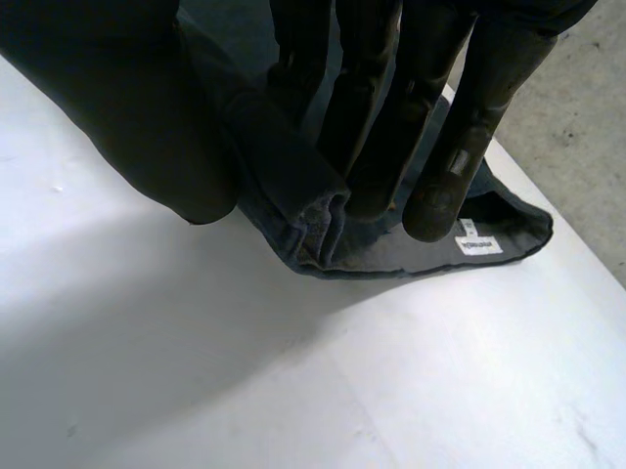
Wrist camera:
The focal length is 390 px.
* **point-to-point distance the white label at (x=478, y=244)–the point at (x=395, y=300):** 5 inches
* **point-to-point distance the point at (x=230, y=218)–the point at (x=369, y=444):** 5 inches
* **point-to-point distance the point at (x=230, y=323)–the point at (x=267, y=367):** 1 inch
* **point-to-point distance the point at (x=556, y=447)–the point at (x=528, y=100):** 20 inches
